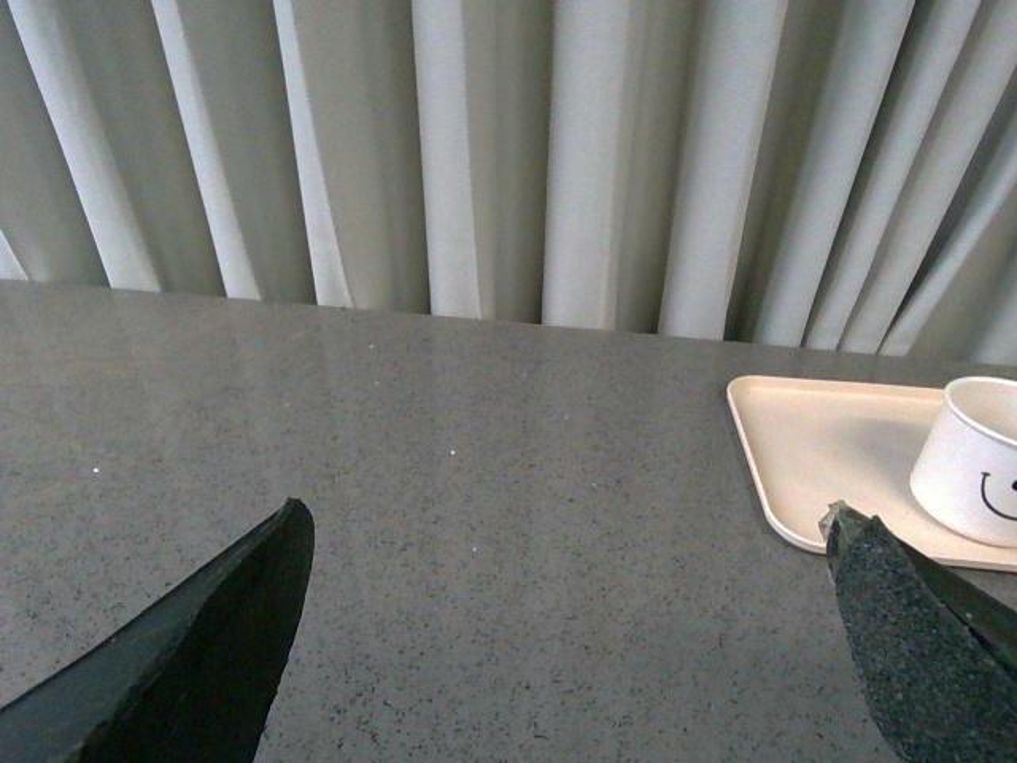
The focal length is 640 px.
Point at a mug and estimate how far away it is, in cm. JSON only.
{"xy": [965, 468], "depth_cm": 40.5}
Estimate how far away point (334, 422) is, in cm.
53.7
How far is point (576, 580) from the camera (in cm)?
39.4
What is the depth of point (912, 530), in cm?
43.8
